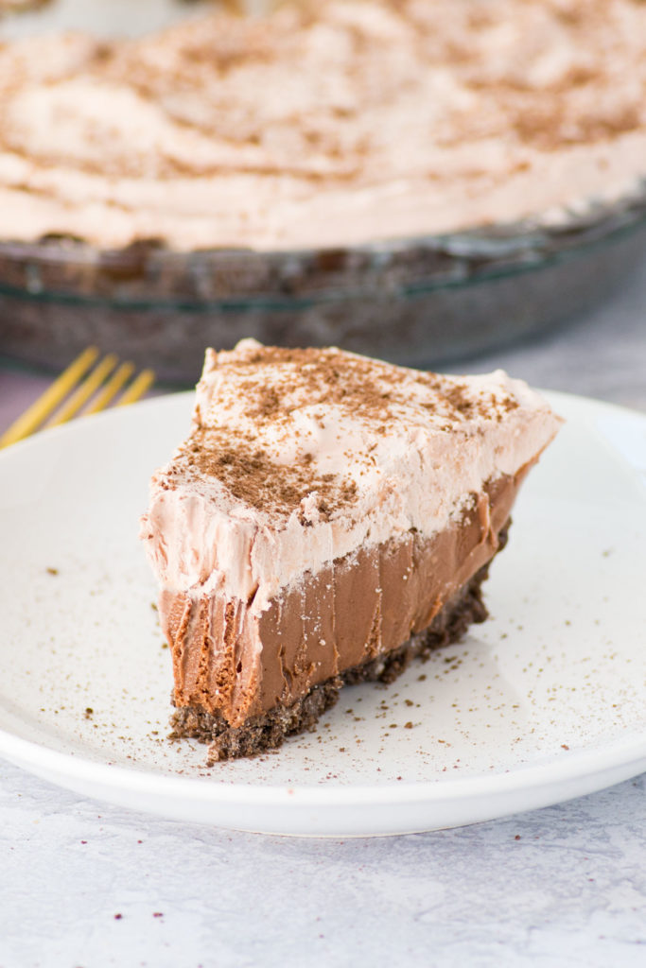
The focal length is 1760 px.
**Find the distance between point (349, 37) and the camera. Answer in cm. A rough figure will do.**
72cm.

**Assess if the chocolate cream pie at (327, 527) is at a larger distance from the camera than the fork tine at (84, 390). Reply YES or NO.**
NO.

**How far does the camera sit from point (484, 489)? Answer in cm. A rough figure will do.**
39cm.

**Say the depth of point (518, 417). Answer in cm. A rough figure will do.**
39cm.

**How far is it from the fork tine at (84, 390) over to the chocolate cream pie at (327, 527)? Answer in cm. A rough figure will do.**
20cm.

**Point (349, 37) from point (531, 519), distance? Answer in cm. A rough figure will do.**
34cm.

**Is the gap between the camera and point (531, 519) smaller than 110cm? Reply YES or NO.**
YES.

